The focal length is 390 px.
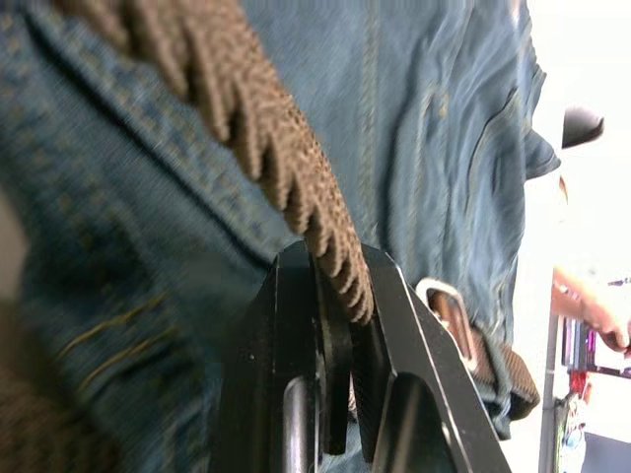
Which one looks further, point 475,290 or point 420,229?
point 475,290

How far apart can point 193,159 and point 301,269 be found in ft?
0.14

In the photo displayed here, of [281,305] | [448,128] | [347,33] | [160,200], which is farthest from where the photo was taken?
[448,128]

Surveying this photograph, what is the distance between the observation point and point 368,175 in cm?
16.6

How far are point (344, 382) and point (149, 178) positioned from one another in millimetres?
62

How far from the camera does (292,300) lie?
2.58 inches

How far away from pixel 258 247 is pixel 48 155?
52 mm

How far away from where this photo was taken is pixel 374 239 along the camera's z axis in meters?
0.17

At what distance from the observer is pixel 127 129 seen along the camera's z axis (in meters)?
0.09

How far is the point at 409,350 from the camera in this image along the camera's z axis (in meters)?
0.06

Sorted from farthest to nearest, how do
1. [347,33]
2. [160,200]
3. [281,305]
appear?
1. [347,33]
2. [160,200]
3. [281,305]

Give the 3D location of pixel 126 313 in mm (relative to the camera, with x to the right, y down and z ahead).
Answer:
(-41, 17, 85)

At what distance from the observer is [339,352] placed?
0.204ft

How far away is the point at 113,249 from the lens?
0.08 m

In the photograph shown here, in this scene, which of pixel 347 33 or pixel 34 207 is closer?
pixel 34 207

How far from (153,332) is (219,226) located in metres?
0.03

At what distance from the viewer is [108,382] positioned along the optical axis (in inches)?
3.12

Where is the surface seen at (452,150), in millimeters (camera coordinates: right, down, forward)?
(85, -53, 238)

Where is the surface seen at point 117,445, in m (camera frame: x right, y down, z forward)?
(-0.039, 0.042, 0.077)

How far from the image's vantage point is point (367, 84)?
0.544ft

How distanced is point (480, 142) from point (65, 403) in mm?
283

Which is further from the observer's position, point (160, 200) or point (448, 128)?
point (448, 128)
